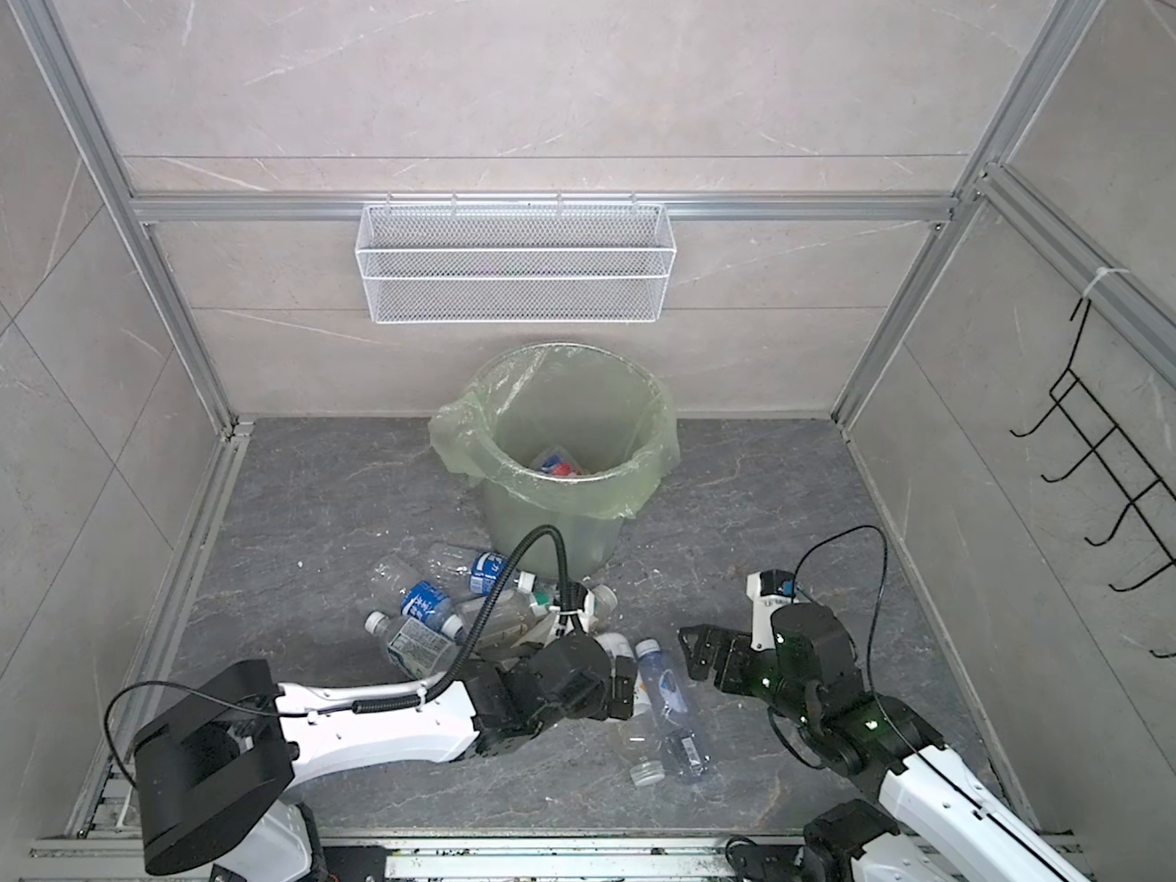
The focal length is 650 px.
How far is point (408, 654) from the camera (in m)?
0.866
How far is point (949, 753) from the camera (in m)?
0.550
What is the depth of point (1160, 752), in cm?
68.2
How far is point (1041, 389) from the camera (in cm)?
81.7
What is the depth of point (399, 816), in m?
0.802
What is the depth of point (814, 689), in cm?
61.1
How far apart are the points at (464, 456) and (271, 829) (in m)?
0.483
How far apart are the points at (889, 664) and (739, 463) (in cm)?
39.7
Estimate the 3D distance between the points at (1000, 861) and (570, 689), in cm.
34.2
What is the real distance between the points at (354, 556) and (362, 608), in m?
0.097
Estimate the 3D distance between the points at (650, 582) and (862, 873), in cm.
45.8
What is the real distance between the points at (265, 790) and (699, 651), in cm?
49.8
